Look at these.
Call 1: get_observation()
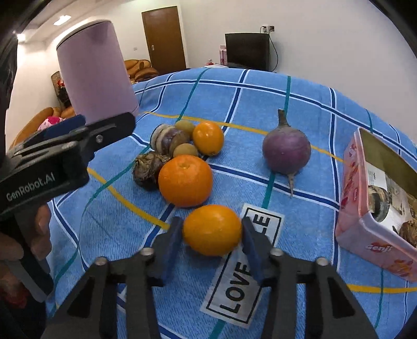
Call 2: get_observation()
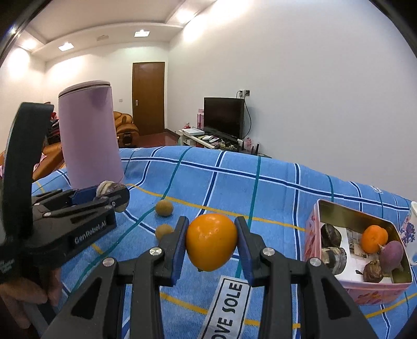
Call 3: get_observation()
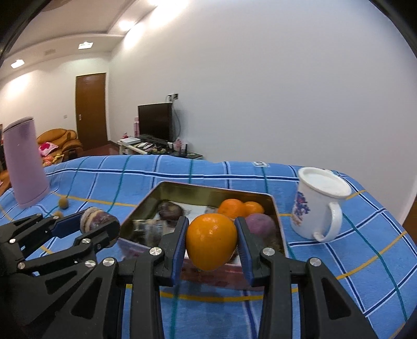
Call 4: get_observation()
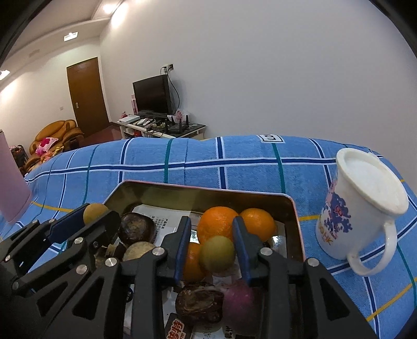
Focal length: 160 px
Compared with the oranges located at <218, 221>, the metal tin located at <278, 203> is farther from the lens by 2.2cm.
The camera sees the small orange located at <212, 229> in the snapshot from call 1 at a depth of 9.4cm.
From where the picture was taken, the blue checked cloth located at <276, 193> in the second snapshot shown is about 26.6cm away.
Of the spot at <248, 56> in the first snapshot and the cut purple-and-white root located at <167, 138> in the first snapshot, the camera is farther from the spot at <248, 56> in the first snapshot.
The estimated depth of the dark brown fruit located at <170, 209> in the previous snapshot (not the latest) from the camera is 23.7cm.
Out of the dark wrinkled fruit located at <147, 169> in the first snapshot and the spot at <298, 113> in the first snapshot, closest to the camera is the dark wrinkled fruit located at <147, 169> in the first snapshot.
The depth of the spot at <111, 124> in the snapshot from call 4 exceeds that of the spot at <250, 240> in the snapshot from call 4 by 346.3cm.
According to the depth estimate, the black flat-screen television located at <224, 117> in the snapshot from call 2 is 179.9cm from the camera.
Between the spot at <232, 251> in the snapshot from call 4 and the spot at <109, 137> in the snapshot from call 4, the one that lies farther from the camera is the spot at <109, 137> in the snapshot from call 4.
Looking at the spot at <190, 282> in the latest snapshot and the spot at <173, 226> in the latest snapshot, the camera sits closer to the spot at <190, 282> in the latest snapshot.
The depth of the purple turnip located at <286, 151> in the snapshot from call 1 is 13.1cm.
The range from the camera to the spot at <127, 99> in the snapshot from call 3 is 247.5cm.
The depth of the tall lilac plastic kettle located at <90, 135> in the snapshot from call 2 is 22.0cm.
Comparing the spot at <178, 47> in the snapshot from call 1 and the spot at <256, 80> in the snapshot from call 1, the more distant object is the spot at <178, 47> in the snapshot from call 1.
